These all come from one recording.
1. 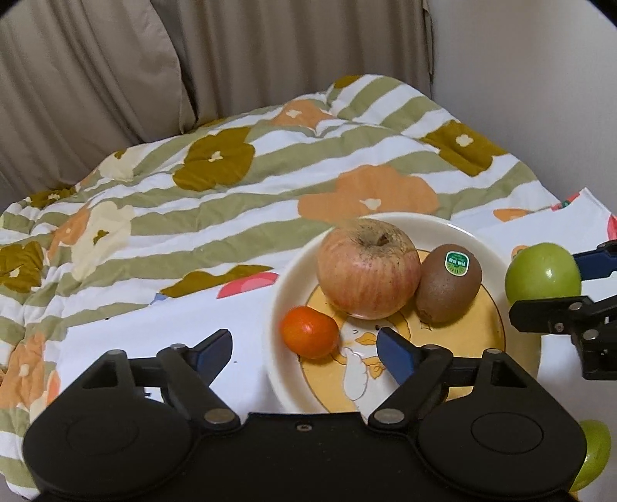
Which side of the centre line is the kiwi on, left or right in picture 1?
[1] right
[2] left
1
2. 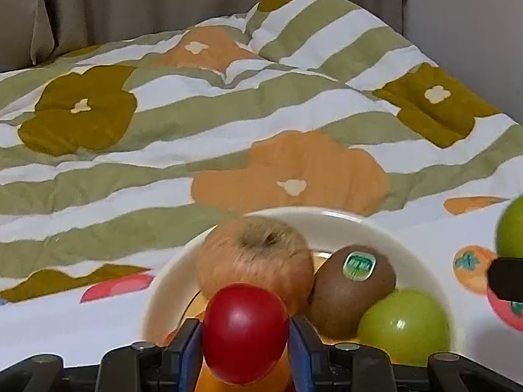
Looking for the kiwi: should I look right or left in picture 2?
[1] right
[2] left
1
